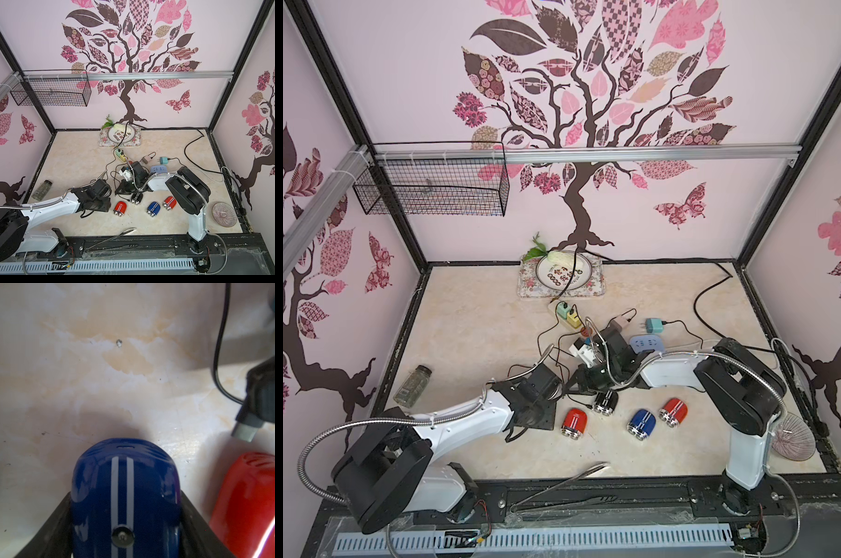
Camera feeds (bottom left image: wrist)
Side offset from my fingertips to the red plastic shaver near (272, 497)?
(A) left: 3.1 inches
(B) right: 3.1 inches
(B)
